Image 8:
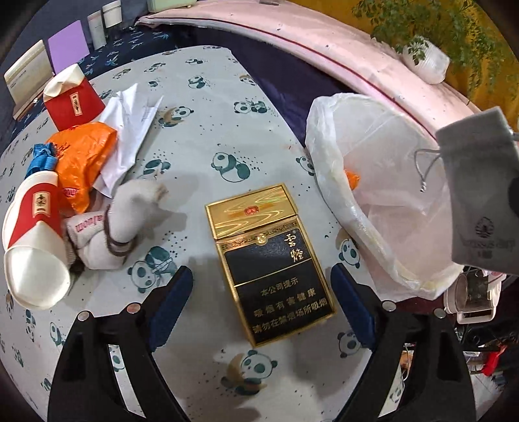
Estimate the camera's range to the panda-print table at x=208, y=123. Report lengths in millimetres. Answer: approximately 173 millimeters
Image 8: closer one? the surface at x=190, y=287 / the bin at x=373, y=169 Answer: the surface at x=190, y=287
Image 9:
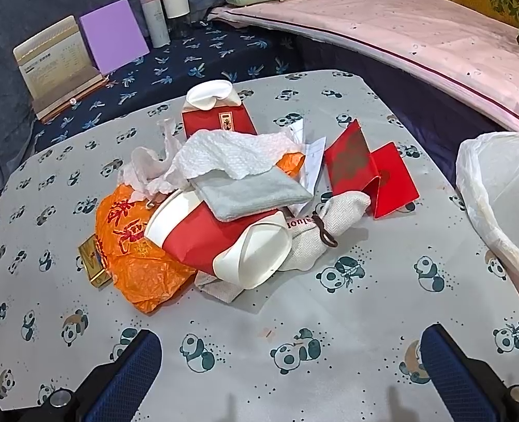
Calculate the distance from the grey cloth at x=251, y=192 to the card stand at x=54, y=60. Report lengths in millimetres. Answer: approximately 893 millimeters
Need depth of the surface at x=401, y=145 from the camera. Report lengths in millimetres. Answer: approximately 337 millimeters
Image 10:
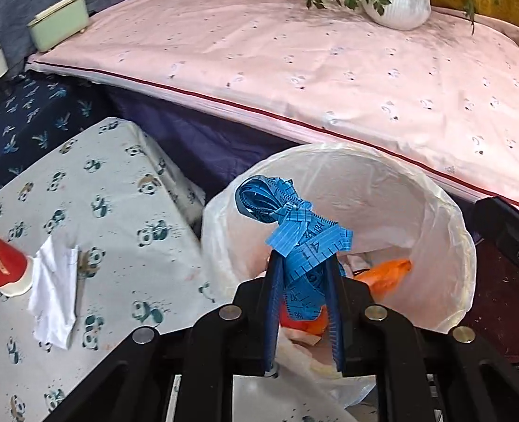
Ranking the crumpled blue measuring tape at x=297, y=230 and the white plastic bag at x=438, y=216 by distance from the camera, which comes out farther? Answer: the white plastic bag
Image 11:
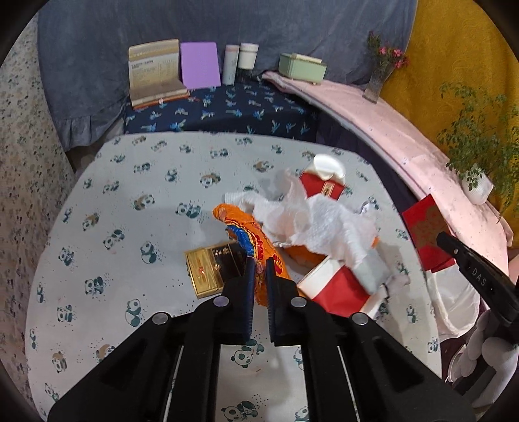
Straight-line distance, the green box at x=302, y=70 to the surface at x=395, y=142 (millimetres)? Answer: approximately 495 millimeters
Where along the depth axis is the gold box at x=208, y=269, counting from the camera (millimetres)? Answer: approximately 213 millimeters
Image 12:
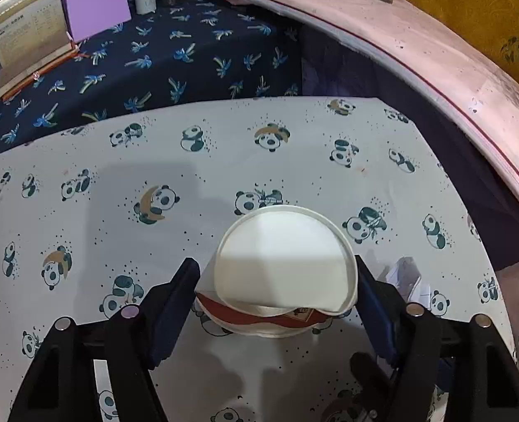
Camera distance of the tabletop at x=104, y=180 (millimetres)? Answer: approximately 192 millimeters
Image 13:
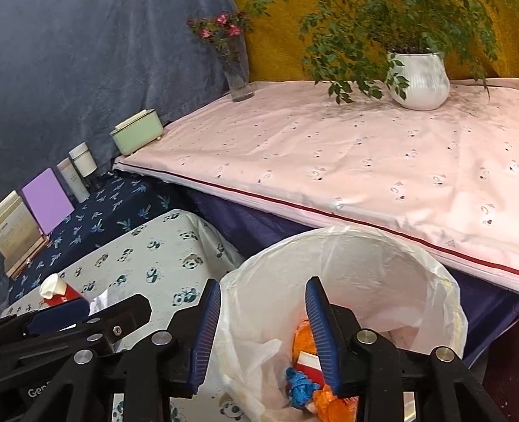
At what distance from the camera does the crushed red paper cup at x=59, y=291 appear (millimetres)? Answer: approximately 298 millimeters
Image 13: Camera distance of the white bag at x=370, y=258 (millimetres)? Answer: approximately 321 millimeters
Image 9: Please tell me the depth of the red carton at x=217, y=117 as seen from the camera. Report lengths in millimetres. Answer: approximately 330 millimeters
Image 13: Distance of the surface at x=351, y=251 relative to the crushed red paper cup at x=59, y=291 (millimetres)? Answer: approximately 415 millimeters
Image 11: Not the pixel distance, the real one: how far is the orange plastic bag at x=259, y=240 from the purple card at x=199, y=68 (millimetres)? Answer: approximately 829 millimeters
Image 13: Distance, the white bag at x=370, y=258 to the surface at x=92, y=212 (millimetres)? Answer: approximately 867 millimeters
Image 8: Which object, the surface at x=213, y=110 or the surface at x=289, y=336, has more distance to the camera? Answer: the surface at x=213, y=110
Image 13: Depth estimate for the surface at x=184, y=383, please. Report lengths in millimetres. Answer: approximately 61 millimeters
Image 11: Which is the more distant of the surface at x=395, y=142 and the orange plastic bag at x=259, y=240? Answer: the surface at x=395, y=142
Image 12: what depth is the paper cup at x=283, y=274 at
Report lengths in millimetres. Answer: approximately 85 millimeters
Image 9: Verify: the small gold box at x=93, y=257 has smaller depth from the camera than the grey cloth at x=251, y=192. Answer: no
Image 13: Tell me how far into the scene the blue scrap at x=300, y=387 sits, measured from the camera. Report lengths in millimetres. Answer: approximately 319 millimeters
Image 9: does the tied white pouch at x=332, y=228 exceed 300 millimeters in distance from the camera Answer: no
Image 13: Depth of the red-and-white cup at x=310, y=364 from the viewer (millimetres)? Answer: approximately 357 millimeters
